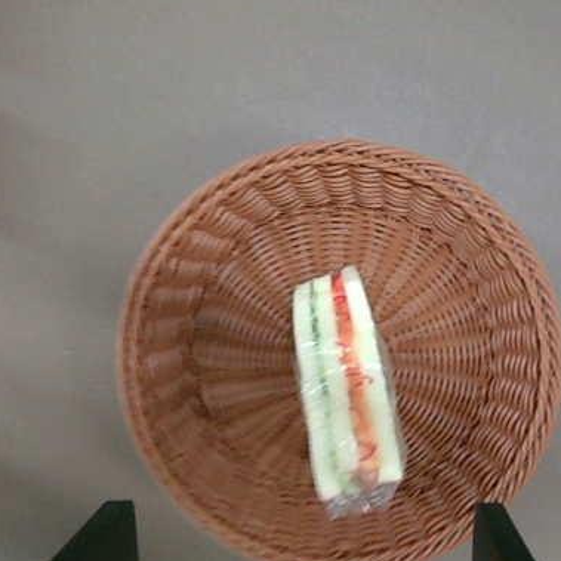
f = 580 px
Estimate depth: the sandwich near x=344, y=401. Answer in centimeters. 33.0 centimetres
I'm curious how long the sandwich near x=344, y=401 is. Answer in centimeters. 15.4 centimetres
how far is the round reddish-brown wicker basket near x=184, y=289 from the sandwich near x=344, y=401 in real life
Answer in centimeters. 14.8 centimetres
